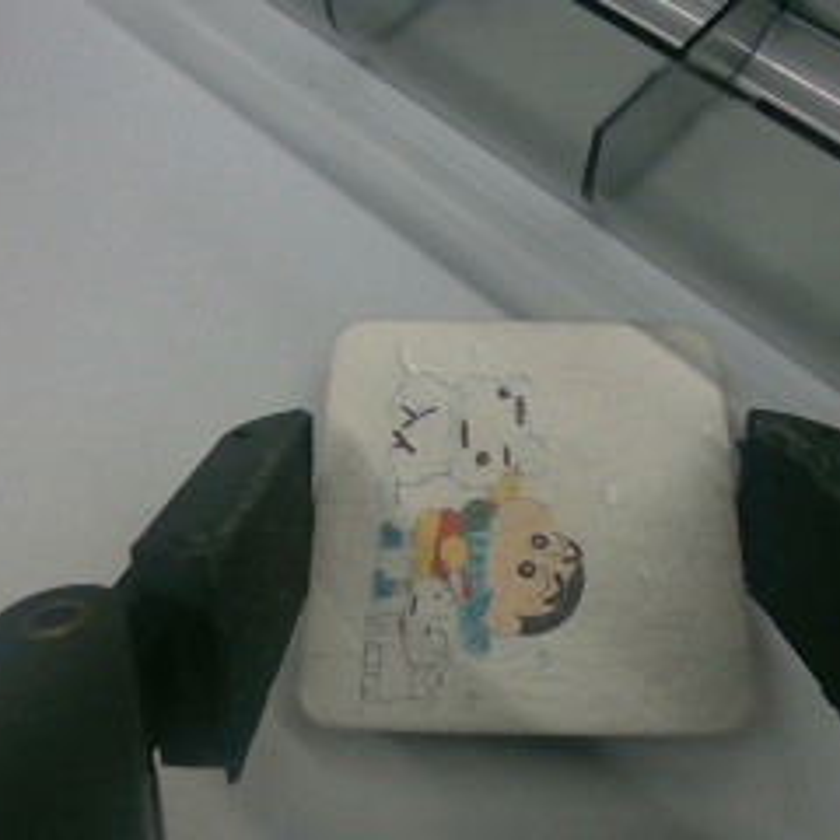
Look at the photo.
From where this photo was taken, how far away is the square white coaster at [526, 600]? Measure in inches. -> About 3.4 inches.
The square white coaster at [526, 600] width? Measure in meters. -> About 0.049 meters.
